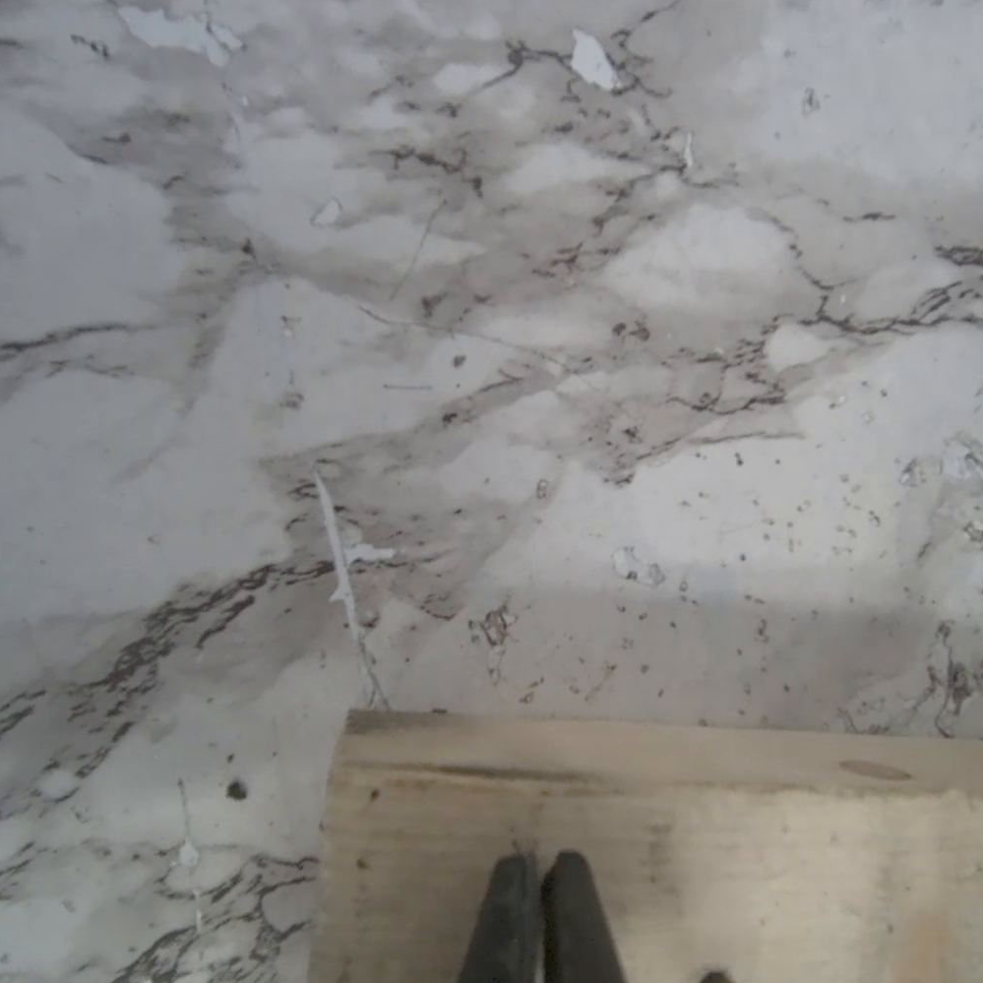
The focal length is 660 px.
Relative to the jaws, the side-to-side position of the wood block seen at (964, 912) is 2.6 in right.
